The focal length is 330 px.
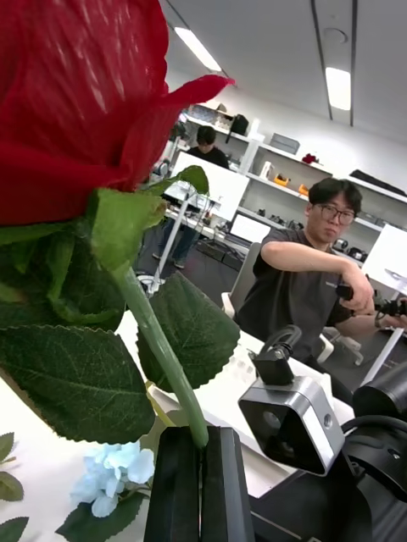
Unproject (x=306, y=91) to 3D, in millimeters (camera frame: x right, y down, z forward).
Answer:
(1421, -2450, 4468)

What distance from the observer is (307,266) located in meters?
0.980

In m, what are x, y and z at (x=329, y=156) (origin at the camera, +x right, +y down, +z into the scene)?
(1.903, -1.720, 4.929)

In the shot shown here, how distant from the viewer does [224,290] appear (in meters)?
3.763

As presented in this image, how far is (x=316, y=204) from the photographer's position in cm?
116.1

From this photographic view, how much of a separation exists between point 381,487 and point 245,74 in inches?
213.28

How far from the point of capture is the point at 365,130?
4738 mm

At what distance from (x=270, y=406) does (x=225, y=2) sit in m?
4.316

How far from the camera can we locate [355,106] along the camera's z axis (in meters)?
4.321

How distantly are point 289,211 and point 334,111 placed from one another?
157.2cm

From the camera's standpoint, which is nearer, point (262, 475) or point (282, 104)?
point (262, 475)

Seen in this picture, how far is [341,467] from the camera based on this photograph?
0.651 feet

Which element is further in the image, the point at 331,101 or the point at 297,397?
the point at 331,101

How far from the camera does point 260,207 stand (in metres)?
4.756

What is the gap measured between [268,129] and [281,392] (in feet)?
18.536

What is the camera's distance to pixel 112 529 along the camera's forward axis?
0.403m

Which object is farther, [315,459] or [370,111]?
[370,111]
